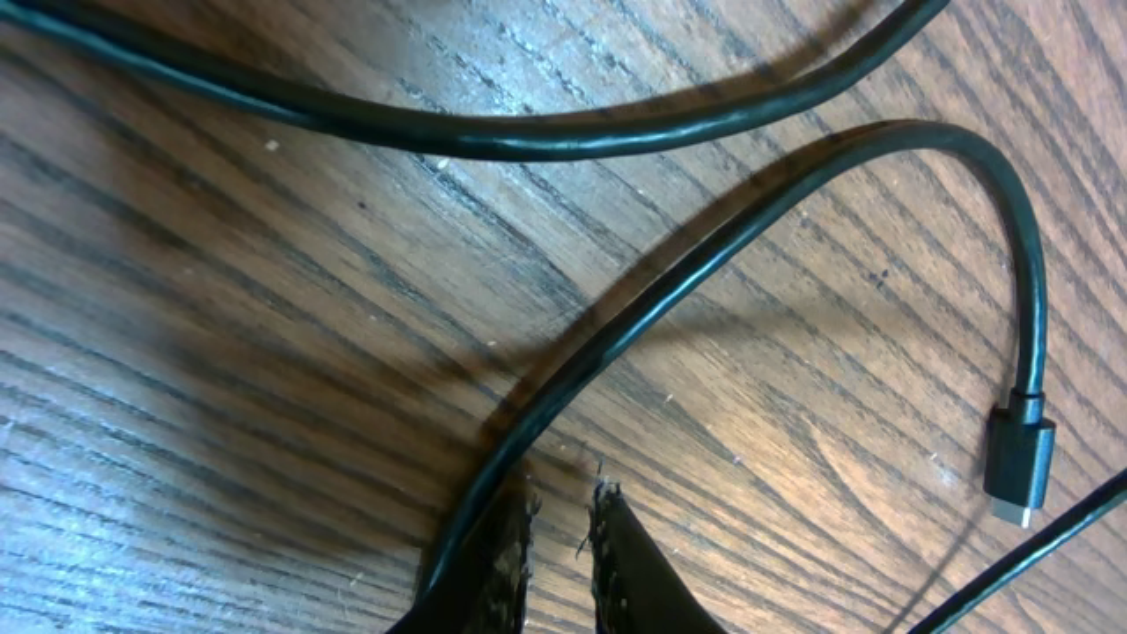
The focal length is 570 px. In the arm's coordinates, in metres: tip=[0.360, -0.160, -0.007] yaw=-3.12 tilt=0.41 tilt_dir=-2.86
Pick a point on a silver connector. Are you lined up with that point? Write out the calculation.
Silver connector: pixel (1015, 513)
Spot straight below the gripper: (550, 506)
Error right in the picture ≈ 0.130 m
Error up in the picture ≈ -0.035 m
Picture right, in the arm's axes = (cos(yaw), sin(yaw)) = (cos(-3.12), sin(-3.12)) = (-1.000, -0.022)
Picture up, in the arm's axes = (-sin(yaw), cos(yaw)) = (0.022, -1.000)
Move = error right * picture right + error up * picture up = 0.130 * (-1.000, -0.022) + (-0.035) * (0.022, -1.000) = (-0.131, 0.032) m
Goal = tip + move = (0.360, -0.160) + (-0.131, 0.032) = (0.229, -0.128) m
Distance to move = sqrt((-0.131)^2 + 0.032^2) = 0.135 m
Lined up (within 0.02 m)? 0.135 >= 0.02, so no
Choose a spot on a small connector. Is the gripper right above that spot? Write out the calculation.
Small connector: pixel (1018, 432)
Spot straight below the gripper: (550, 506)
Error right in the picture ≈ 0.121 m
Error up in the picture ≈ -0.008 m (measured parallel to the ground, though from here the point appears above the landing spot)
Picture right, in the arm's axes = (cos(yaw), sin(yaw)) = (cos(-3.12), sin(-3.12)) = (-1.000, -0.022)
Picture up, in the arm's axes = (-sin(yaw), cos(yaw)) = (0.022, -1.000)
Move = error right * picture right + error up * picture up = 0.121 * (-1.000, -0.022) + (-0.008) * (0.022, -1.000) = (-0.121, 0.005) m
Goal = tip + move = (0.360, -0.160) + (-0.121, 0.005) = (0.239, -0.155) m
Distance to move = sqrt((-0.121)^2 + 0.005^2) = 0.121 m
Lined up (within 0.02 m)? 0.121 >= 0.02, so no
